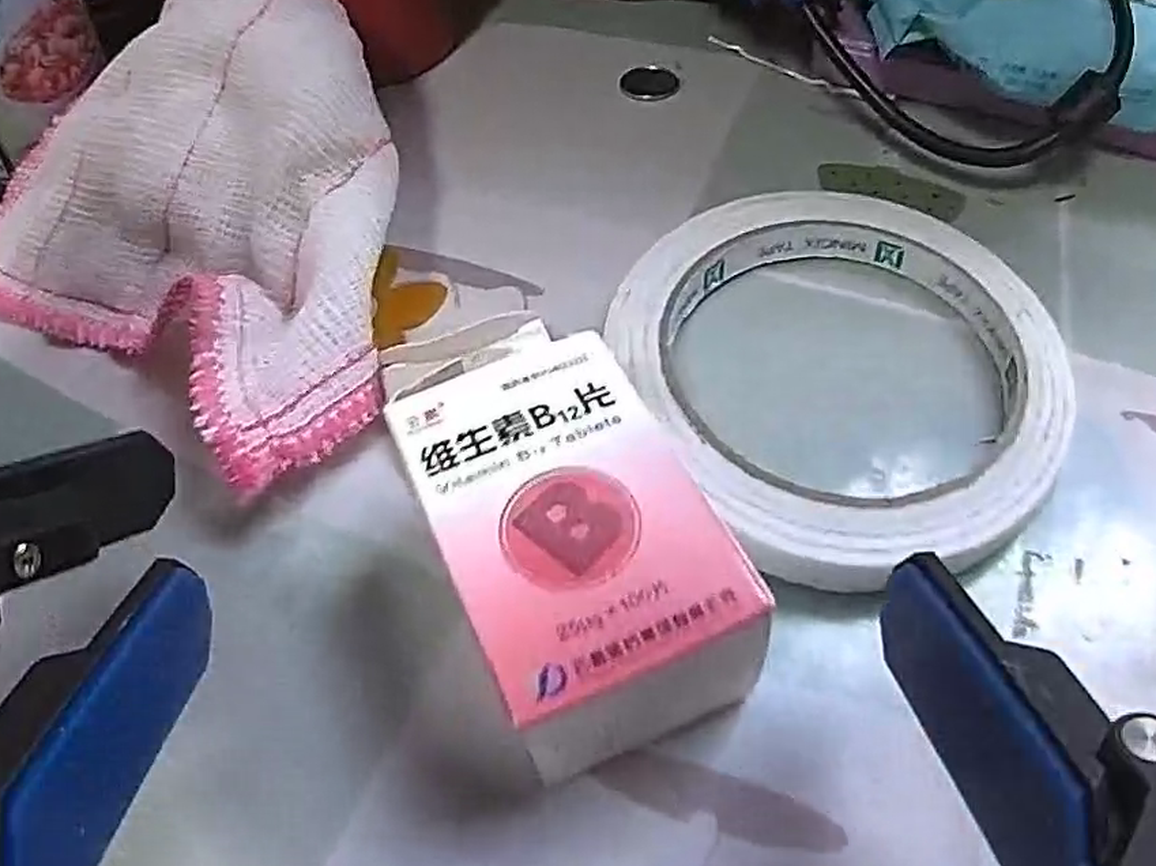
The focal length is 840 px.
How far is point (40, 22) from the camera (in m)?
0.235
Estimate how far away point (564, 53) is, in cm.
27.6
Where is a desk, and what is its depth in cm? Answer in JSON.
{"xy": [885, 771], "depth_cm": 11.8}
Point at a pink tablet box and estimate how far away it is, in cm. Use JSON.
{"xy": [586, 553], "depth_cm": 11.2}
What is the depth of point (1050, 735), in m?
0.070
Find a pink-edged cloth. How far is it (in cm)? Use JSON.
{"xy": [218, 226], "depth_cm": 20.3}
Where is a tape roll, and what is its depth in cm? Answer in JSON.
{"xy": [844, 390], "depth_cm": 17.3}
